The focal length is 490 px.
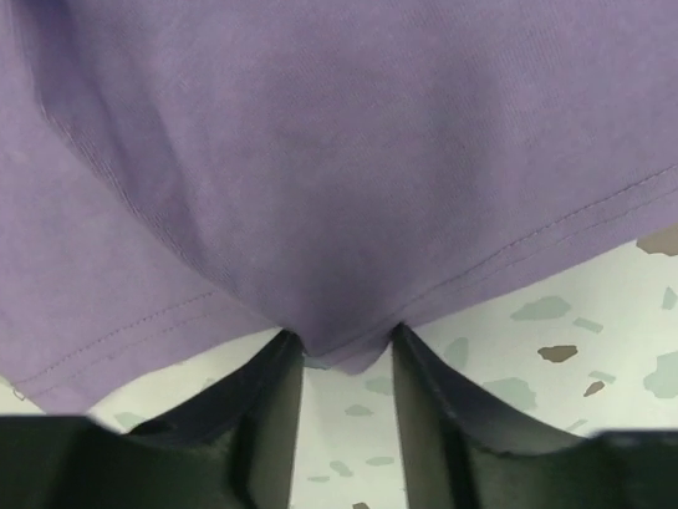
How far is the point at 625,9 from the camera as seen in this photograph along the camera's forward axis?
0.093 metres

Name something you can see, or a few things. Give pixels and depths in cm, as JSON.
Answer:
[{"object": "lilac-purple t-shirt", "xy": [315, 131], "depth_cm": 10.5}, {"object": "speckled white table", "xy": [589, 342], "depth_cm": 15.2}]

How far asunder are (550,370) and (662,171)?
0.248 ft

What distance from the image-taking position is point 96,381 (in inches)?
6.16

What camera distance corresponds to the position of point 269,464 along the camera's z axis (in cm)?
8.0

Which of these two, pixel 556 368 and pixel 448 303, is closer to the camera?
pixel 448 303

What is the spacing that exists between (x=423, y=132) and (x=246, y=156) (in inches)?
1.53

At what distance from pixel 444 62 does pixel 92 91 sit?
69 mm

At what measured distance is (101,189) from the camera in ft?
0.383

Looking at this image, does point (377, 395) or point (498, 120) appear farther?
point (377, 395)

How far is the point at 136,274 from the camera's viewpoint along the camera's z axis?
0.133 m

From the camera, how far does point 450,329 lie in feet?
0.486

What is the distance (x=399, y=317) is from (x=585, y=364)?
70 mm

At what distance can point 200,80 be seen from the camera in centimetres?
9.9

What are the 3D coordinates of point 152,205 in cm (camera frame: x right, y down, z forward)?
(-4.1, -1.1, 10.9)

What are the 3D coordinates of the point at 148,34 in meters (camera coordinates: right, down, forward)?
(-0.036, -0.041, 0.094)

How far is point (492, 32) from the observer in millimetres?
94

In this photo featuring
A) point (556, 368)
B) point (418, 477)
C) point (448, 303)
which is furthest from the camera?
point (556, 368)
